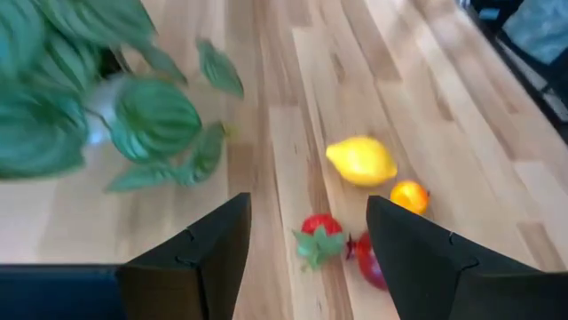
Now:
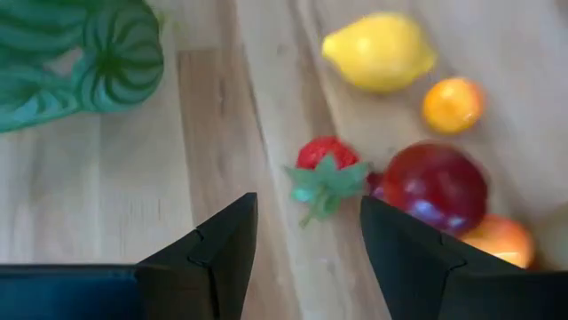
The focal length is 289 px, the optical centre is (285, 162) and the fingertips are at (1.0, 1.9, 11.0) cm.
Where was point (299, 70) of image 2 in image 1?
[308, 165]
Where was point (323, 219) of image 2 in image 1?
[315, 269]
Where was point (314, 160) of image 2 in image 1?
[312, 228]
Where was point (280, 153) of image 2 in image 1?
[291, 220]
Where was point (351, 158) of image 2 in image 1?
[336, 229]
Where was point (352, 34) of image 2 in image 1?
[345, 149]
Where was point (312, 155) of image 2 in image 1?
[312, 224]
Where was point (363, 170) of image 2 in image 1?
[344, 237]
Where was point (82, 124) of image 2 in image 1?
[164, 189]
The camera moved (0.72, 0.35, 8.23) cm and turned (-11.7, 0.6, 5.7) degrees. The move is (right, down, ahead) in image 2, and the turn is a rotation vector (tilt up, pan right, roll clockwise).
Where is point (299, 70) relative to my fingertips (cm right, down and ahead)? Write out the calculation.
In image 1: (308, 165)
Lens distortion: small
Without the rotation = (308, 165) rotated by (11.7, -0.6, -5.7) degrees = (303, 103)
Disparity in y = 103 - 70 = 33 px
Pixels from centre = 103 - 162 = -59 px
Depth = (focal length × move down - pixels from centre × move ahead) / disparity = (289 × 0.35 - (-59) × 8.23) / 33 = (101.15 - (-485.57)) / 33 = 586.72 / 33 = 17.8 cm
Right of the camera = (x - centre x) × depth / focal length = (299 - 285) × 17.8 / 289 = 0.9 cm
Down from the camera = (y - centre y) × depth / focal length = (70 - 162) × 17.8 / 289 = -5.7 cm
From the fingertips = (right, down, depth) - fingertips = (0.9, -5.7, 17.8) - (1.0, 1.9, 11.0) = (-0.1, -7.6, 6.8) cm
Would the fingertips close on that exact spot? no
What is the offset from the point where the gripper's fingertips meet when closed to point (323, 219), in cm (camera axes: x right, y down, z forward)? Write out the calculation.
In image 1: (315, 269)
Lens distortion: small
Without the rotation = (315, 269) rotated by (11.7, -0.6, -5.7) degrees = (318, 203)
Disparity in y = 203 - 219 = -16 px
Pixels from centre = 203 - 162 = 41 px
Depth = (focal length × move down - pixels from centre × move ahead) / disparity = (289 × 0.35 - 41 × 8.23) / (-16) = (101.15 - 337.43) / (-16) = -236.28 / (-16) = 14.8 cm
Right of the camera = (x - centre x) × depth / focal length = (323 - 285) × 14.8 / 289 = 1.9 cm
Down from the camera = (y - centre y) × depth / focal length = (219 - 162) × 14.8 / 289 = 2.9 cm
From the fingertips = (right, down, depth) - fingertips = (1.9, 2.9, 14.8) - (1.0, 1.9, 11.0) = (0.9, 1.0, 3.8) cm
Would the fingertips close on that exact spot? no
